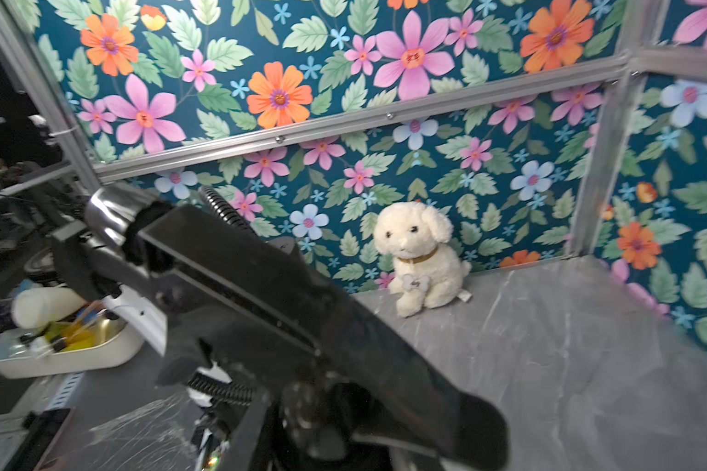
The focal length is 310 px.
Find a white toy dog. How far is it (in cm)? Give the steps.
Position in the image: (413, 230)
Edges: (407, 202), (438, 306)
Apparent size = sqrt((438 - 407)^2 + (306 - 202)^2) = 109 px
Real size ≈ 22.0 cm
Depth = focal length * real size / apparent size = 310 * 22.0 / 109 = 62.6 cm
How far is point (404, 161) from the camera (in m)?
0.639
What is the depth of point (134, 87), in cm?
55.0
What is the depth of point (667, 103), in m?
0.516
